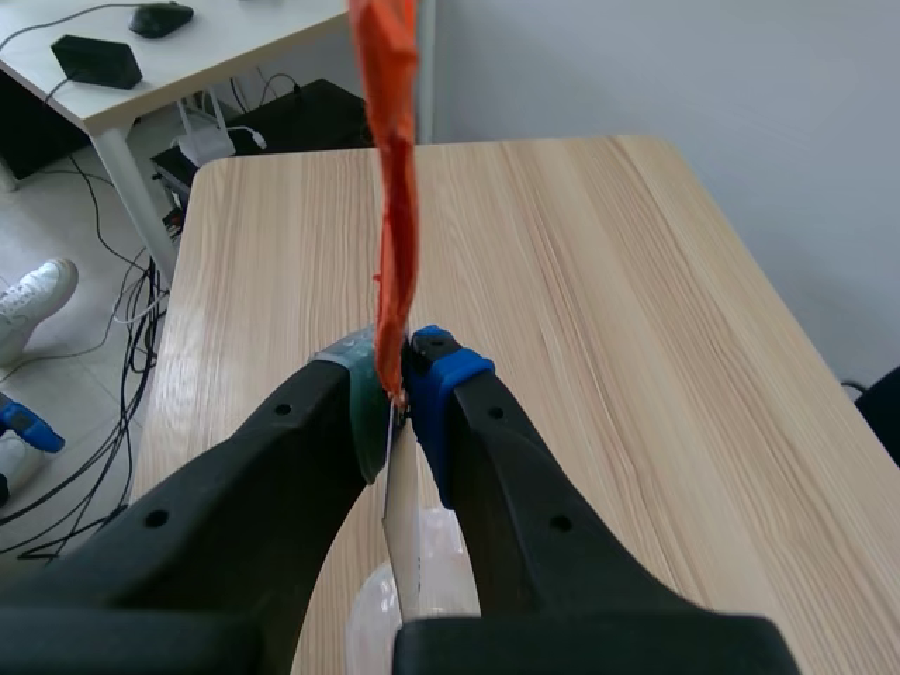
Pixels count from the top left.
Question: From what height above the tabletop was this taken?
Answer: 15.8 inches

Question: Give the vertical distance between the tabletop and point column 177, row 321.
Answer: 0.0 inches

